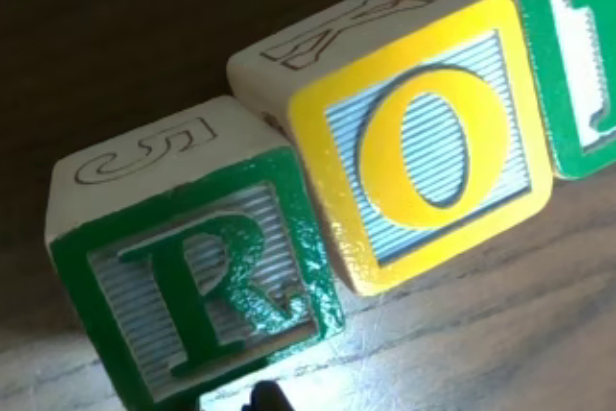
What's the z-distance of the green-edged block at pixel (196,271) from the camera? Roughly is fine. About 7 cm
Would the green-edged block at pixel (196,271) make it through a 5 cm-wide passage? Yep
